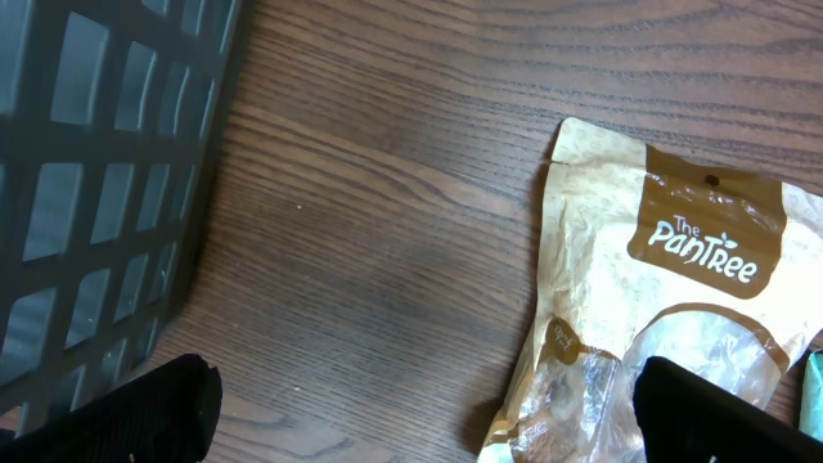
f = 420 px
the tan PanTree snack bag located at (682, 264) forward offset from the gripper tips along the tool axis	9.8 cm
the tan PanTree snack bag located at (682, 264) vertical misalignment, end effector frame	2.7 cm down
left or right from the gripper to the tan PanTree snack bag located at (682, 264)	Right
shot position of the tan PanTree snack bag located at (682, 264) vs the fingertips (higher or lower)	Higher
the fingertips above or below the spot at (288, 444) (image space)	Above
